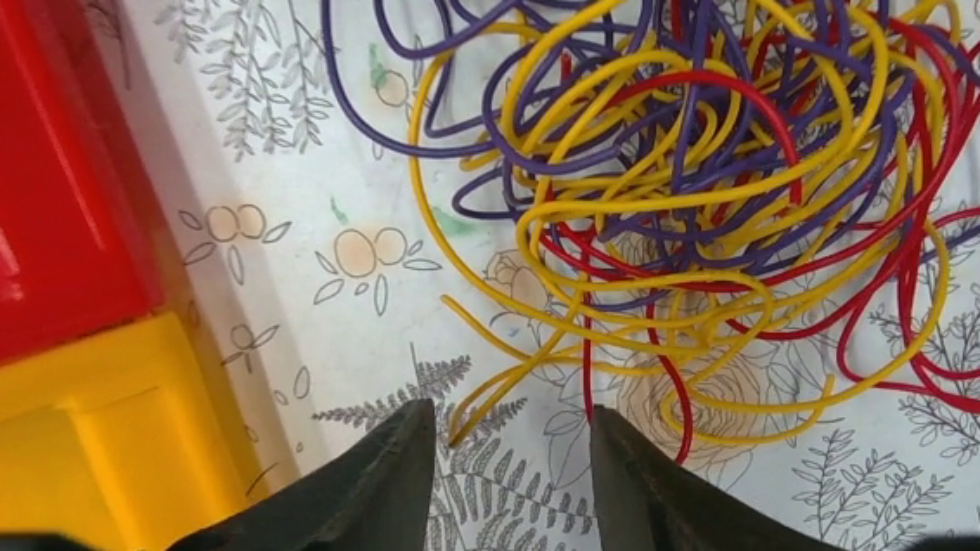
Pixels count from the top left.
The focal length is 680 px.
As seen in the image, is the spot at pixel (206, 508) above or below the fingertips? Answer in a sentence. The spot at pixel (206, 508) appears below the fingertips in the image.
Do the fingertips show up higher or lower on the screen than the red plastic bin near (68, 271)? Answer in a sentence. In the 2D image, the fingertips appear lower than the red plastic bin near (68, 271).
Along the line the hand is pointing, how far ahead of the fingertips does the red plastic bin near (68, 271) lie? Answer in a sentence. In the gripper's forward direction, the gap from the tips to the red plastic bin measures 2.2 cm.
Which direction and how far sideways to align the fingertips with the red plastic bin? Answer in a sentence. The arm's lateral step to align the jaws with the red plastic bin is 9.6 cm left.
